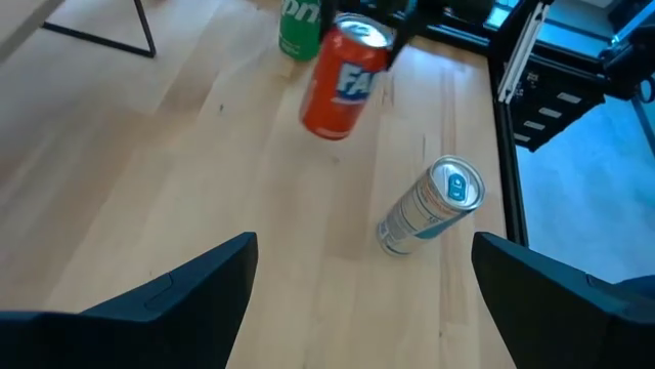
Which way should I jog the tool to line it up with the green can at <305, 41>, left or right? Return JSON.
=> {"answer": "left"}
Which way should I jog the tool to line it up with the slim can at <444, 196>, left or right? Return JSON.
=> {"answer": "right"}
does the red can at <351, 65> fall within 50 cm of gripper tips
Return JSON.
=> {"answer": true}
